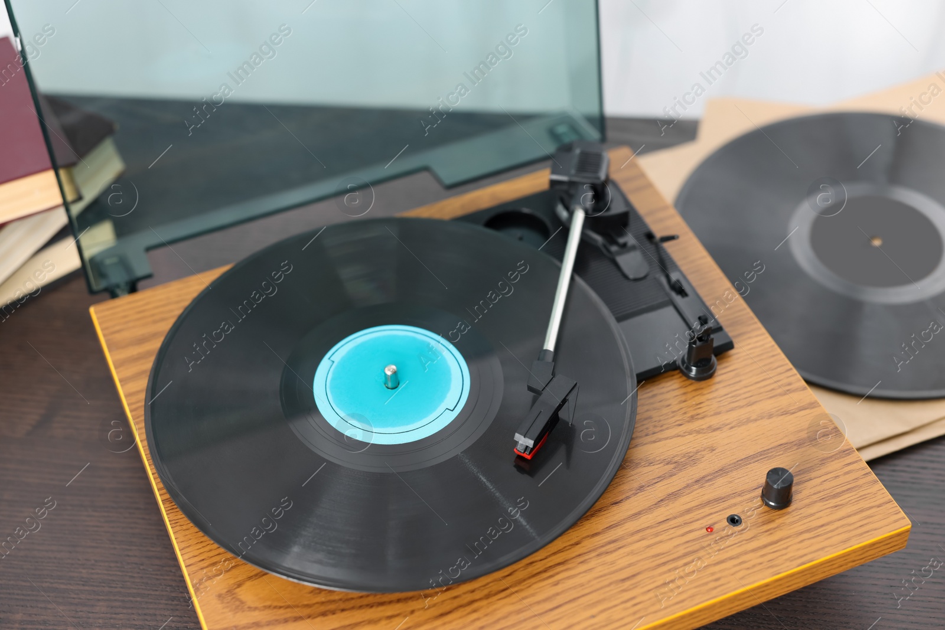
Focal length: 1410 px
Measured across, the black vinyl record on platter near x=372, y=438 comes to 11.7 inches.
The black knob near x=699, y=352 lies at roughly 35.1 inches from the camera.
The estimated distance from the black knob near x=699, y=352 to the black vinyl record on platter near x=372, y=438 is 8.4 inches.
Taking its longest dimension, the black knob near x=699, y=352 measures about 1.6 inches.
